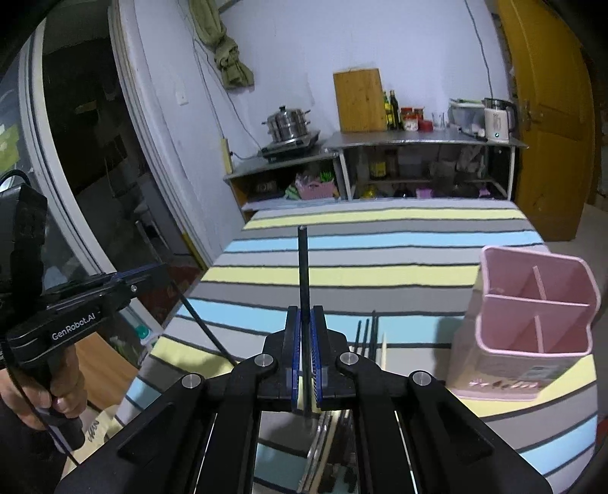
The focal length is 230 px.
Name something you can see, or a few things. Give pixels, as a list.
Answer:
- pink divided holder (532, 304)

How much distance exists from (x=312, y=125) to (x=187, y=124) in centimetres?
85.6

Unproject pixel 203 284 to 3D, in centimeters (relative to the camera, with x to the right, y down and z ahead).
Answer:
(-21.1, 6.3, 46.6)

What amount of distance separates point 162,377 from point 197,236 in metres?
1.165

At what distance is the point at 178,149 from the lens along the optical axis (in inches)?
41.29

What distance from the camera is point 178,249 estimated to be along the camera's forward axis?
192.8 centimetres

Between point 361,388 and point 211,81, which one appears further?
point 211,81

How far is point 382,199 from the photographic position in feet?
1.855

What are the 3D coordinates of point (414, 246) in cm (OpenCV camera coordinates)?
(20.2, -1.6, 39.1)

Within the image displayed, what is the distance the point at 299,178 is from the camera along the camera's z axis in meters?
1.345

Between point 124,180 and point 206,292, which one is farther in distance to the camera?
point 124,180

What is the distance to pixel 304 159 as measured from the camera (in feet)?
3.844

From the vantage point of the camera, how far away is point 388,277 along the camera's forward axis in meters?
0.351

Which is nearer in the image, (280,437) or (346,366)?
(346,366)

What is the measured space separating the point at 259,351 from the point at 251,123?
1748 millimetres

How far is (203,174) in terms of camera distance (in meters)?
1.236

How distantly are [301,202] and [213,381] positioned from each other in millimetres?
1340

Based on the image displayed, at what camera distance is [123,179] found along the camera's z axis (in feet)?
7.592
